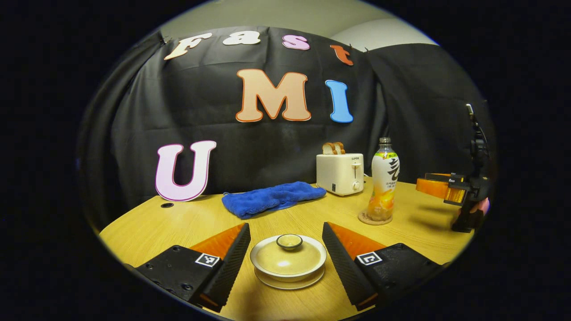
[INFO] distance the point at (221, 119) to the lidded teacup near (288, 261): 59 centimeters
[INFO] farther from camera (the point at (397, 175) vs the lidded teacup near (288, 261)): the point at (397, 175)
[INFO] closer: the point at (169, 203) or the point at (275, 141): the point at (169, 203)
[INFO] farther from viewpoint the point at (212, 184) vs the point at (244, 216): the point at (212, 184)
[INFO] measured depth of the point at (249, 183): 60 centimeters
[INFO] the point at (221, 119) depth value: 54 centimeters
